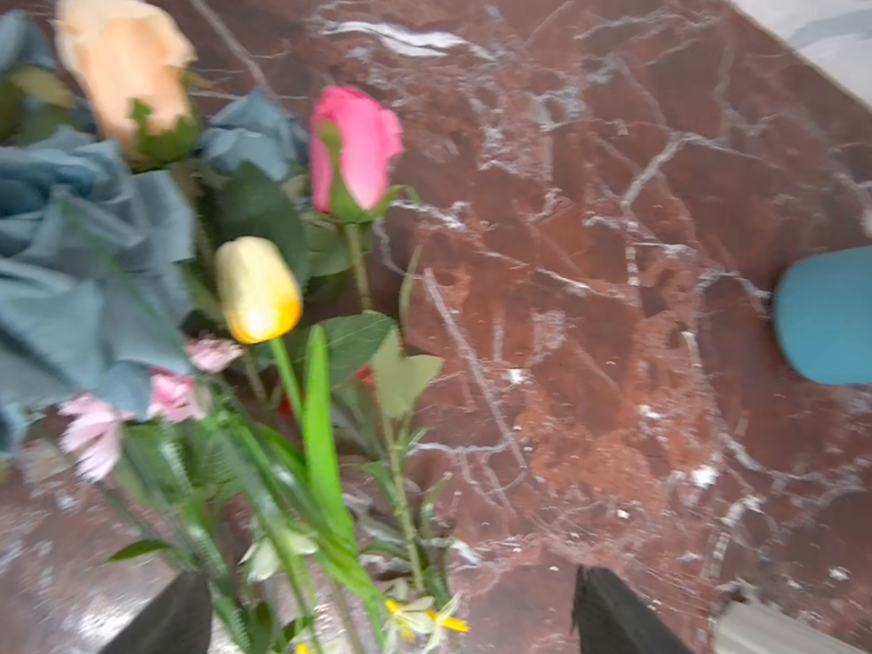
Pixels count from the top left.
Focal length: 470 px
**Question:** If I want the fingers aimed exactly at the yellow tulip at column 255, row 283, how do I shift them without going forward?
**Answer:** Left 60 mm, up 15 mm.

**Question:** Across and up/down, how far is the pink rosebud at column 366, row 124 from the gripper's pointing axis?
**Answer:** Left 13 mm, up 71 mm.

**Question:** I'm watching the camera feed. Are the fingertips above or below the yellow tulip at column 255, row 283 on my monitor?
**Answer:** Below.

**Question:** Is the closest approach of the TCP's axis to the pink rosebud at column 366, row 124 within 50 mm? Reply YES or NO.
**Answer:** NO.

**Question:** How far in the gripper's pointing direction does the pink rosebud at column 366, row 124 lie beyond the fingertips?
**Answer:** About 173 mm.

